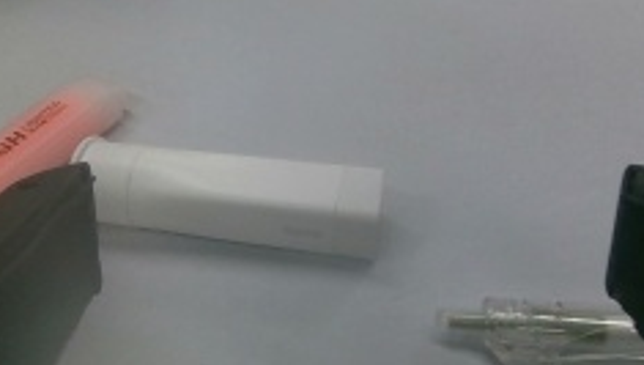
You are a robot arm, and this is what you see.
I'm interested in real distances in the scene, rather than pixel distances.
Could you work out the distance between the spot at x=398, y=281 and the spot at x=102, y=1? The distance of the spot at x=398, y=281 from the spot at x=102, y=1 is about 206 millimetres.
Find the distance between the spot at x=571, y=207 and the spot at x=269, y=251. The 3D distance between the spot at x=571, y=207 and the spot at x=269, y=251 comes to 90 millimetres.
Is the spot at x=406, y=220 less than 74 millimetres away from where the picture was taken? nope
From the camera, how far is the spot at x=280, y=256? The range from the camera to the spot at x=280, y=256 is 171 millimetres.
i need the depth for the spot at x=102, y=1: The range from the camera to the spot at x=102, y=1 is 280 millimetres.
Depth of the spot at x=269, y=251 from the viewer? The distance between the lens and the spot at x=269, y=251 is 173 millimetres.
